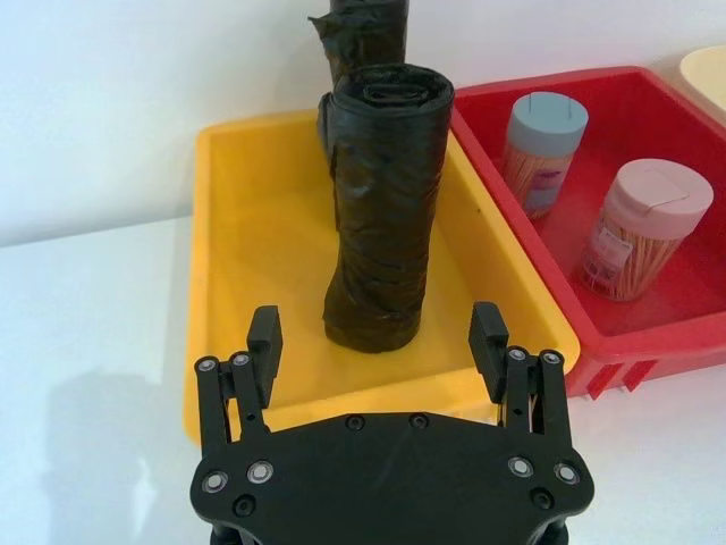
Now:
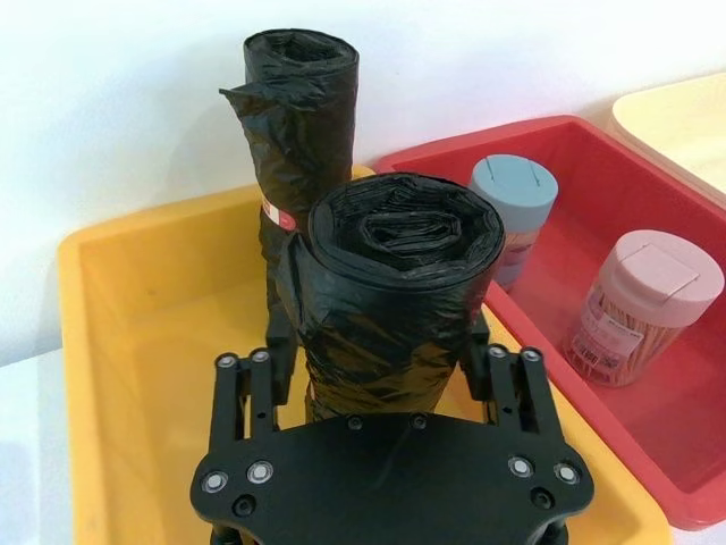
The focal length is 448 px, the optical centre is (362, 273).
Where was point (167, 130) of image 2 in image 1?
[277, 54]
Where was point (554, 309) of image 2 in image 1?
[581, 237]
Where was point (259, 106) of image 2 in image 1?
[332, 29]
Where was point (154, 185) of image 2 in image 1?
[265, 97]
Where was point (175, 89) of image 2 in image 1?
[284, 22]
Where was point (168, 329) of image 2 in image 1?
[264, 211]
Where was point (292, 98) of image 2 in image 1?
[355, 24]
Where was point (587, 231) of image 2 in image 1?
hidden
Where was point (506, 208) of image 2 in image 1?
[533, 133]
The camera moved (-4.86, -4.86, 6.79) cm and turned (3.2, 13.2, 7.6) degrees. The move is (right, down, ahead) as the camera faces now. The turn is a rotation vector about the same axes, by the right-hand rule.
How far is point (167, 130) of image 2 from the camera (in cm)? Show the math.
Match in image 1: (277, 54)
Lens distortion: small
Without the rotation = (277, 54) rotated by (-3.2, -13.2, -7.6) degrees = (138, 89)
Shift in y = 89 − 130 = -41 px
Pixels from centre = 89 − 273 = -184 px
Depth = (focal length × move down − pixels from centre × move ahead) ÷ shift = (448 × (-4.86) − (-184) × 6.79) ÷ (-41) = (-2177.28 − (-1249.36)) ÷ (-41) = -927.92 ÷ (-41) = 22.6 cm
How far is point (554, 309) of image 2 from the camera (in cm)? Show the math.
Match in image 1: (581, 237)
Lens distortion: small
Without the rotation = (581, 237) rotated by (-3.2, -13.2, -7.6) degrees = (459, 244)
Shift in x = 459 − 554 = -95 px
Pixels from centre = 459 − 362 = 97 px
Depth = (focal length × move right − pixels from centre × move ahead) ÷ shift = (448 × (-4.86) − 97 × 6.79) ÷ (-95) = (-2177.28 − 658.63) ÷ (-95) = -2835.91 ÷ (-95) = 29.9 cm
